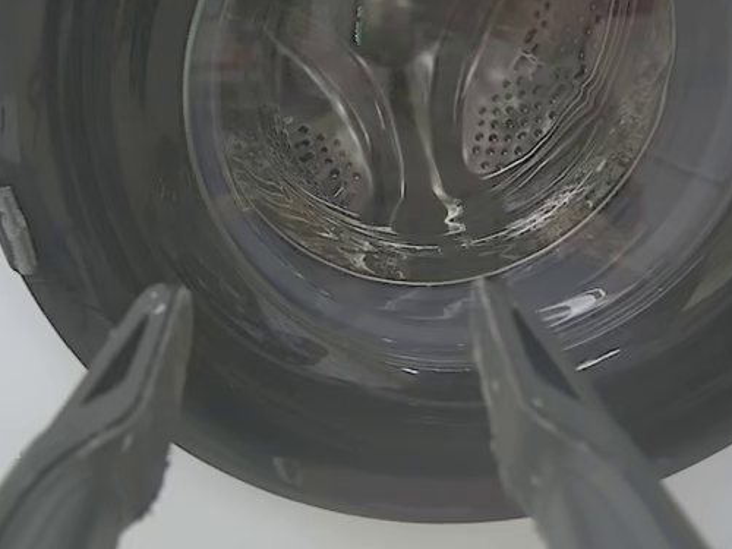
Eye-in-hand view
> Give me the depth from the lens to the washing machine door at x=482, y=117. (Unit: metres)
0.435 m
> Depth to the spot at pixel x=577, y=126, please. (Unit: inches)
17.4 in
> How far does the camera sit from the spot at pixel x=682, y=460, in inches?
17.4 in
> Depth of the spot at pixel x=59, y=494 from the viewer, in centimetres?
7.2 cm
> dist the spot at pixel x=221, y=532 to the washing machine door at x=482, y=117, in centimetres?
33.4 cm
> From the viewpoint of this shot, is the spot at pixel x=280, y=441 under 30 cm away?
no
